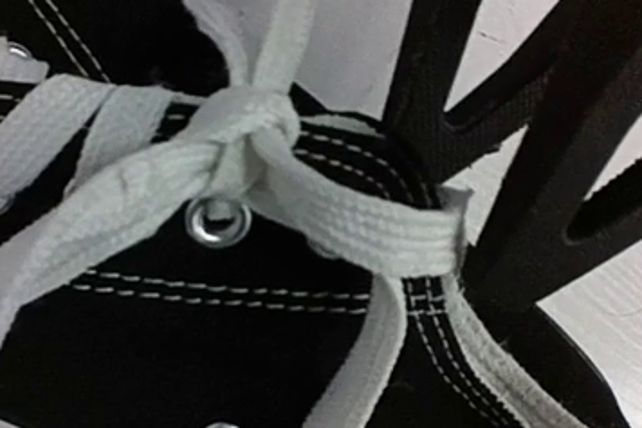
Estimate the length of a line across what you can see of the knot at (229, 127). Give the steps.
Actual span: about 1.1 cm
Endpoints: (206, 102), (264, 164)
Span in pixels = sqrt((264 - 206)^2 + (164 - 102)^2) = 85 px
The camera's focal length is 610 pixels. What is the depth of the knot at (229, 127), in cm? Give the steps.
Depth = focal length * actual span / span in pixels = 610 * 1.1 / 85 = 7.9 cm
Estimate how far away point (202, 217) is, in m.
0.086
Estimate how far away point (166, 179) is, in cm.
7.2
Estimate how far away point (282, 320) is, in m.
0.094
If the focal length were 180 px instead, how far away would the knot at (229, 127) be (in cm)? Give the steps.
Depth = focal length * actual span / span in pixels = 180 * 1.1 / 85 = 2.3 cm
